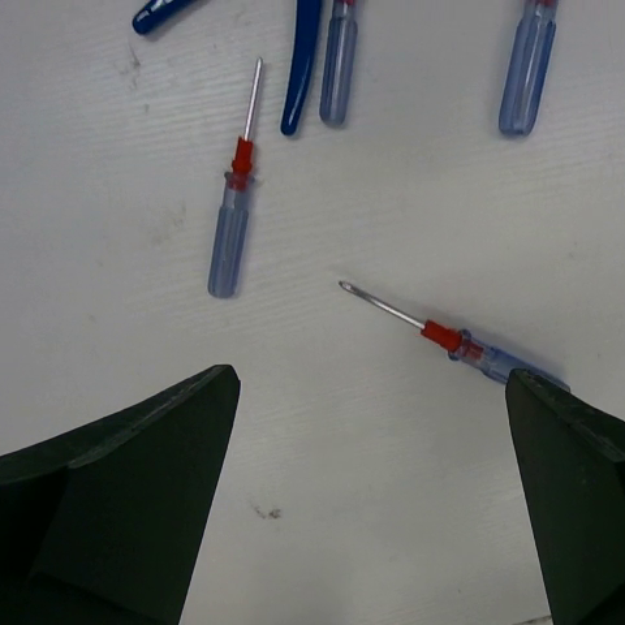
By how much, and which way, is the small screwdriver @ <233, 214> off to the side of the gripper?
left 7.8 centimeters

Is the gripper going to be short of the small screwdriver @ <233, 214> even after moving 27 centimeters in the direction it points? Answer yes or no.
no

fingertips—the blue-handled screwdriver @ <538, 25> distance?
approximately 21.8 centimeters

